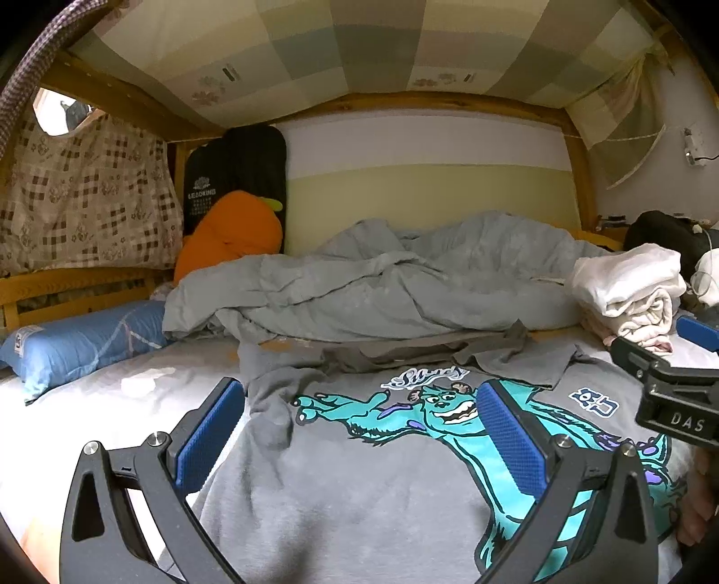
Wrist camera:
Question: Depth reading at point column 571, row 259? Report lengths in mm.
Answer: 602 millimetres

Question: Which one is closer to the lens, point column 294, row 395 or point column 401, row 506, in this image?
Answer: point column 401, row 506

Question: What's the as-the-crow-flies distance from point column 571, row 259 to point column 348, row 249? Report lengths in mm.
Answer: 737 millimetres

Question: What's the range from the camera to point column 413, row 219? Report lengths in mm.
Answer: 1097 millimetres

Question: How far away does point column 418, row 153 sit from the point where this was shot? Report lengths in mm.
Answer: 1066 millimetres

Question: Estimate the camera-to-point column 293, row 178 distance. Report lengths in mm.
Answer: 1103 millimetres

